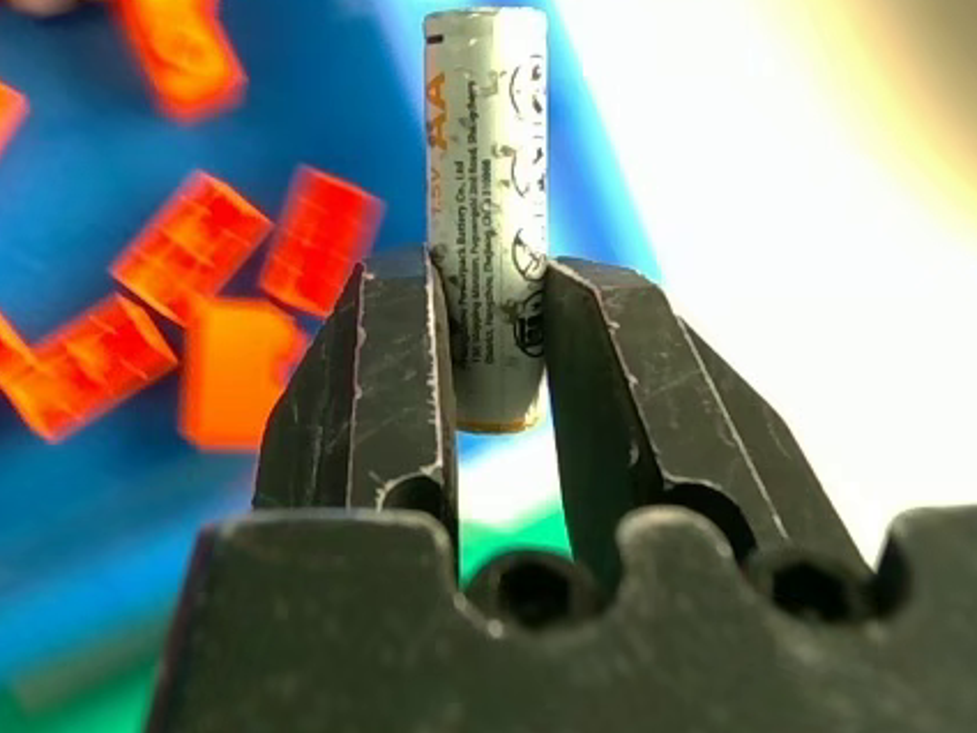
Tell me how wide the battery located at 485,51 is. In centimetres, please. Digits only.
1.4

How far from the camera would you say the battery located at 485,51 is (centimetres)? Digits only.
9.9

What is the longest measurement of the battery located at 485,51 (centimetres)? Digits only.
4.8

